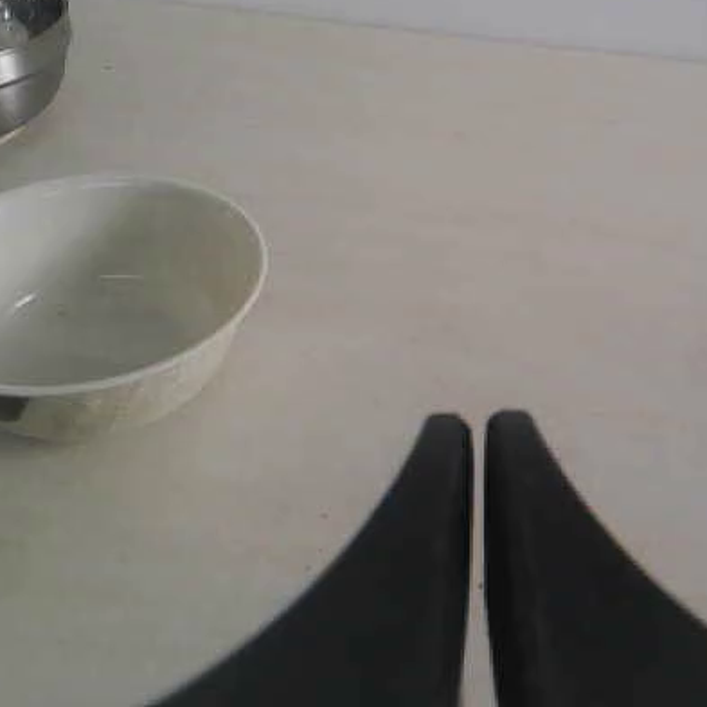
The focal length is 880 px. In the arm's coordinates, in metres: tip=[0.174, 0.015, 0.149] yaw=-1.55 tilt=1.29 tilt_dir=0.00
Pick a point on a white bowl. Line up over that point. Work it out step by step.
White bowl: at (85, 299)
Spot straight below the gripper: below the picture
Gap right in the picture ≈ -0.156 m
Gap up in the picture ≈ 0.215 m
Picture right, in the arm's axes = (cos(yaw), sin(yaw)) = (cos(-1.55), sin(-1.55)) = (0.021, -1.000)
Picture up, in the arm's axes = (-sin(yaw), cos(yaw)) = (1.000, 0.021)
Move = gap right × picture right + gap up × picture up = -0.156 × (0.021, -1.000) + 0.215 × (1.000, 0.021) = (0.212, 0.161) m
Goal = tip + move = (0.174, 0.015) + (0.212, 0.161) = (0.386, 0.176) m
Distance to move = √(0.212² + 0.161²) = 0.266 m
Lined up already (within 0.02 m)? 0.266 ≥ 0.02, so no
